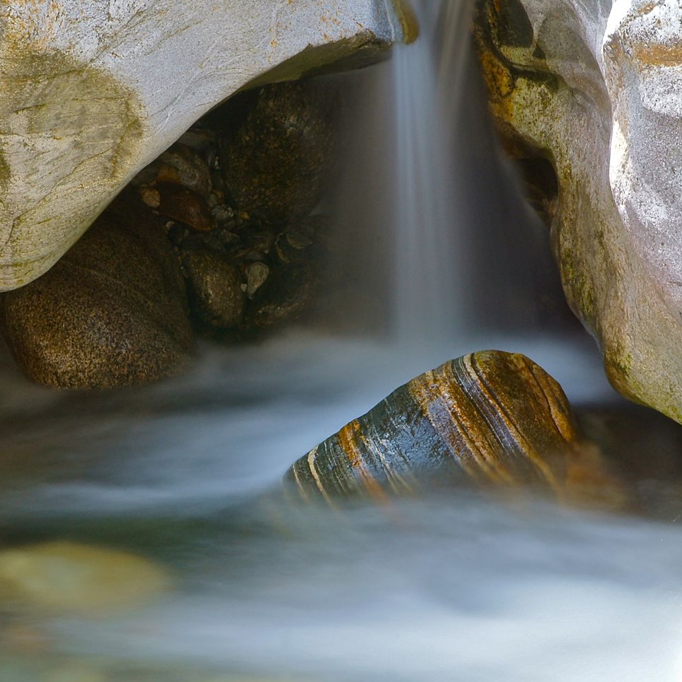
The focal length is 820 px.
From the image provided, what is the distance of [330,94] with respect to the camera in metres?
4.88

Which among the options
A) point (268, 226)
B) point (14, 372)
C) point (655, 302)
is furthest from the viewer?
point (268, 226)

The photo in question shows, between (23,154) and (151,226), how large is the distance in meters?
2.05

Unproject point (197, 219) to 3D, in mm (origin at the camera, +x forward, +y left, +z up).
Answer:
(5163, 902, 761)

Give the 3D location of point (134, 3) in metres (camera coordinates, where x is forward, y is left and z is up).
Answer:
(2.70, 0.68, 1.11)

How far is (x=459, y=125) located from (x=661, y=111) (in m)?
2.49

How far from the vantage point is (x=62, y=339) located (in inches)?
165

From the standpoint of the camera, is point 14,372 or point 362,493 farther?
point 14,372

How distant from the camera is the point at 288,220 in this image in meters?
5.37

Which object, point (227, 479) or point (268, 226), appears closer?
point (227, 479)

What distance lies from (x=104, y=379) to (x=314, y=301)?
1.45 metres

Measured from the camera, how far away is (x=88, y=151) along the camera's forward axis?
3038mm

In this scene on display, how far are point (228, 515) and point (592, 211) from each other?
209cm

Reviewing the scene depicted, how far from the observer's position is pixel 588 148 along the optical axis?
3.74 metres

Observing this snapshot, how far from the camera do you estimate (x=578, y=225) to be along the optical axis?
3978mm

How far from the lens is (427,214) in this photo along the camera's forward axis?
500 cm

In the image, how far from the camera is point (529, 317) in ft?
15.9

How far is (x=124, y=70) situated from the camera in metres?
2.80

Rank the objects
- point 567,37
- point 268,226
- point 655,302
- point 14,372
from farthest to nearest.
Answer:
point 268,226
point 14,372
point 567,37
point 655,302

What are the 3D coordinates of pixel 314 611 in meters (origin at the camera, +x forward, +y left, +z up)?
(2.74, 0.09, -0.90)

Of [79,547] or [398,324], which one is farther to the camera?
[398,324]

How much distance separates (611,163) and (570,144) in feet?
4.41

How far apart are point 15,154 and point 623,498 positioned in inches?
103
